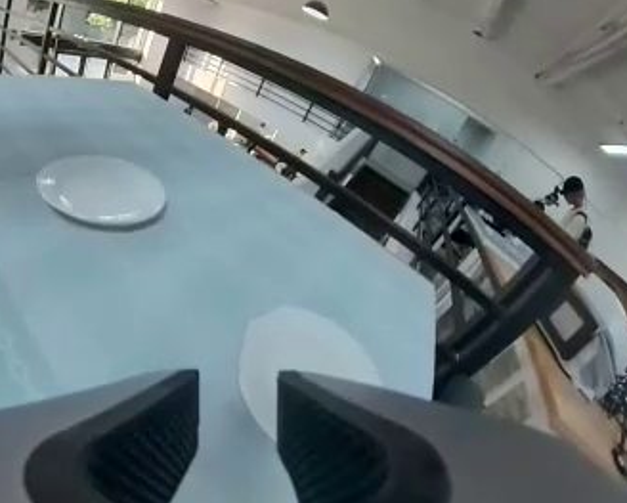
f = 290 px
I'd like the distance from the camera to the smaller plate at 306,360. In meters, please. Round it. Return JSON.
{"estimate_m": 0.28}
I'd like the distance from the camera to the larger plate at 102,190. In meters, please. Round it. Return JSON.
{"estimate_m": 0.28}
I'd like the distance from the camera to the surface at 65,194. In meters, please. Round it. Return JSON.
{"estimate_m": 0.25}
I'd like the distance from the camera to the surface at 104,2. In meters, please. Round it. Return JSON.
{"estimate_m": 0.77}
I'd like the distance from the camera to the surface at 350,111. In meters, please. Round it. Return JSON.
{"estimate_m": 0.67}
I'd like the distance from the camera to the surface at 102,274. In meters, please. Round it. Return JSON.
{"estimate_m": 0.22}
